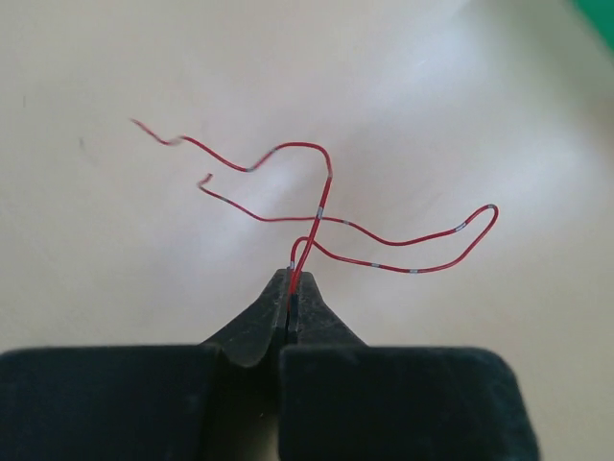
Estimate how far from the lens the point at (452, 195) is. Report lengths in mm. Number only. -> 245
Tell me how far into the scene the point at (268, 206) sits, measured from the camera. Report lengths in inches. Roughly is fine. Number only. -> 10
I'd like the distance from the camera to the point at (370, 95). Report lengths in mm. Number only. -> 235
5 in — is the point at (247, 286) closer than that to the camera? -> No.
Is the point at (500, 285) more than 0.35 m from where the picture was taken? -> No.
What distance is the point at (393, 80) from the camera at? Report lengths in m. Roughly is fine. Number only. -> 0.23
